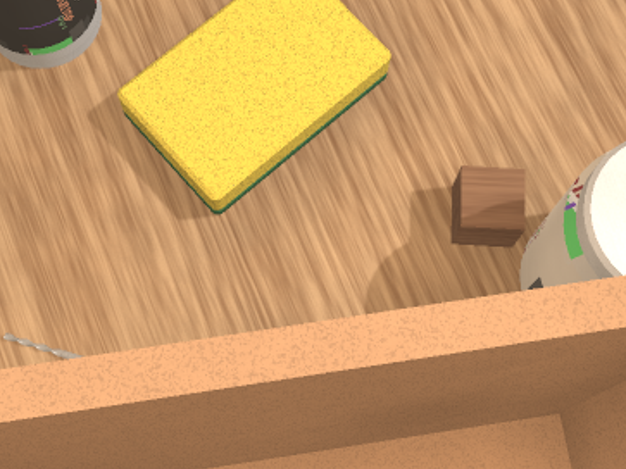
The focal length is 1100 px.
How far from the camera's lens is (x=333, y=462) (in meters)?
0.472

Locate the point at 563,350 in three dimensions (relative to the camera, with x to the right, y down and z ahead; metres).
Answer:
(0.066, 0.031, 0.293)

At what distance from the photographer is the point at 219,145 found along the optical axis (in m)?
0.489

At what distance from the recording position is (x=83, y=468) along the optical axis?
388mm

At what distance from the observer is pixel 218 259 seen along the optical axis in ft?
1.637

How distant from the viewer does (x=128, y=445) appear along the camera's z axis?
0.344 meters

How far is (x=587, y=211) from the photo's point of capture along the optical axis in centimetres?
40.2

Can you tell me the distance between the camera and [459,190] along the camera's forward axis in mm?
488

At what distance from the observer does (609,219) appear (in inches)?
15.74

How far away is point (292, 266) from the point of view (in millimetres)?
499
